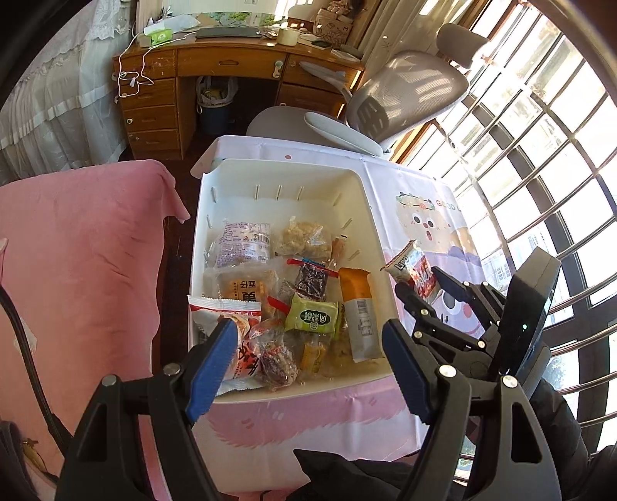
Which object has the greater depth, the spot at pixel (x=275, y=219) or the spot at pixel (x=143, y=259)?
the spot at pixel (x=143, y=259)

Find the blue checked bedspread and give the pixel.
not in view

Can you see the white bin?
yes

